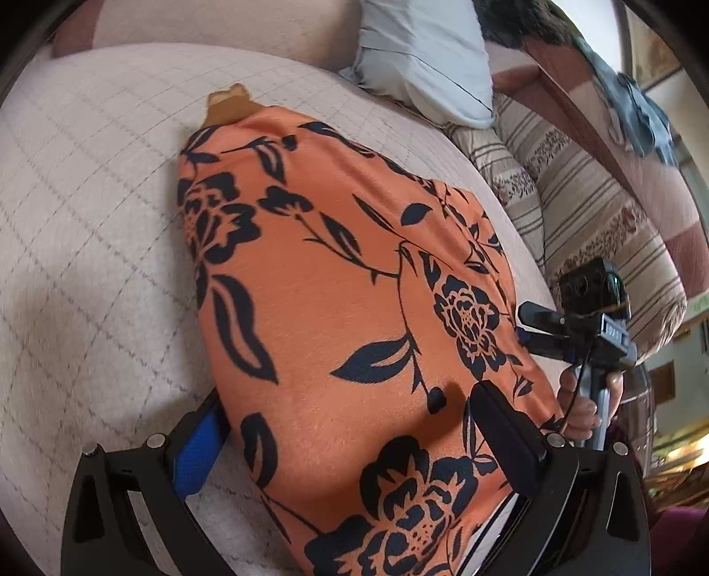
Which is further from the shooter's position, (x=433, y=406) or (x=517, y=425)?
(x=433, y=406)

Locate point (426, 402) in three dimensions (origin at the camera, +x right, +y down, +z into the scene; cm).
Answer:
(3.0, 4.0, 10.7)

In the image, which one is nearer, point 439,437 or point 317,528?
point 317,528

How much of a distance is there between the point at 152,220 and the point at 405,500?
0.596 ft

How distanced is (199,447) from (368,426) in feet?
0.200

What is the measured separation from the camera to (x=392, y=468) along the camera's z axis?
9.2 centimetres

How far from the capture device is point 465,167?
0.447 meters

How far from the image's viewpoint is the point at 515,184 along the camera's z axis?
440 mm

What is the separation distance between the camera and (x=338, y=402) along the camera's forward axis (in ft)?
0.297

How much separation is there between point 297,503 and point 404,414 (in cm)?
5.4

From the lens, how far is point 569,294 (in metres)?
0.230

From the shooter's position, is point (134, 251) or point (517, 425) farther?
point (134, 251)

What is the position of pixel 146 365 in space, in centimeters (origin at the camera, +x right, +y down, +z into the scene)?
(-9.1, 2.6, 9.2)

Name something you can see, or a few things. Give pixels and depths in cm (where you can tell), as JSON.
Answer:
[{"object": "orange garment", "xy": [337, 284]}, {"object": "pale blue pillow", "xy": [421, 58]}, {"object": "striped blanket", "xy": [576, 213], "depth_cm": 40.8}, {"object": "quilted bed cover", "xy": [89, 200]}]

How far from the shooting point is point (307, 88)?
10.42 inches

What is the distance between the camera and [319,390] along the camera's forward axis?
0.089 meters

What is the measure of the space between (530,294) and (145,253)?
1.675 ft

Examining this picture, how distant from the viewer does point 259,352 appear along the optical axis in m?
0.086
